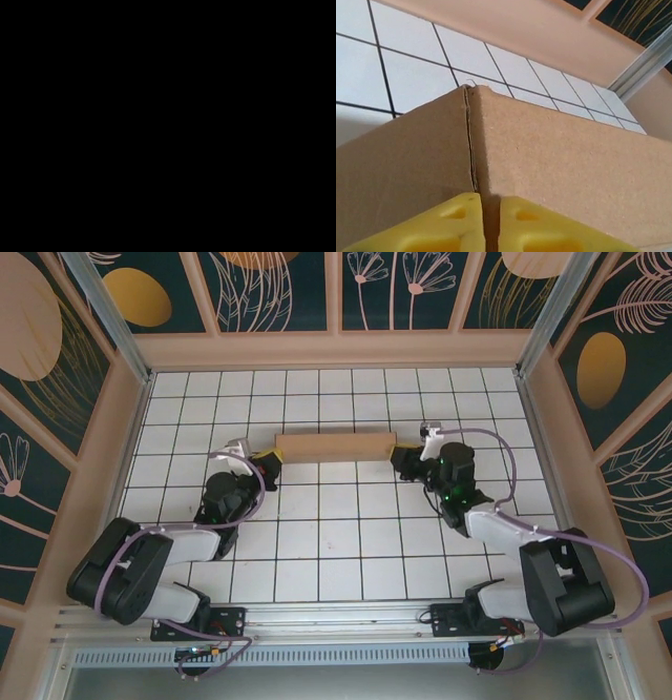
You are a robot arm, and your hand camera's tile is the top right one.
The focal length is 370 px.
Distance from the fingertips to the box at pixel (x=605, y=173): 0.063m.
